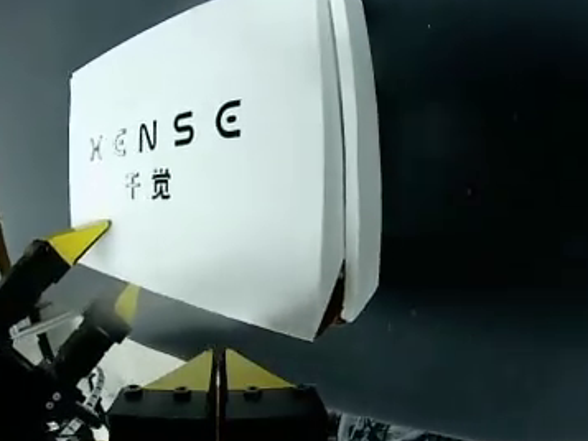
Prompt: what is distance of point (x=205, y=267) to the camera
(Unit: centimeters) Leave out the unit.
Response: 14.0

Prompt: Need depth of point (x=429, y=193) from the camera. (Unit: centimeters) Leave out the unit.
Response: 14.7

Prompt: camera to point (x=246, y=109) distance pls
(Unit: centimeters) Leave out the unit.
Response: 12.4

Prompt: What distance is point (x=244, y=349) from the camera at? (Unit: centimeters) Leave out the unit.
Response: 22.0

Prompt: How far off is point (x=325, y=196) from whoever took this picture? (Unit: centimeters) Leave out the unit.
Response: 11.5

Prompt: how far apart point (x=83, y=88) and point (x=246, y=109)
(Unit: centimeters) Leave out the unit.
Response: 13.4

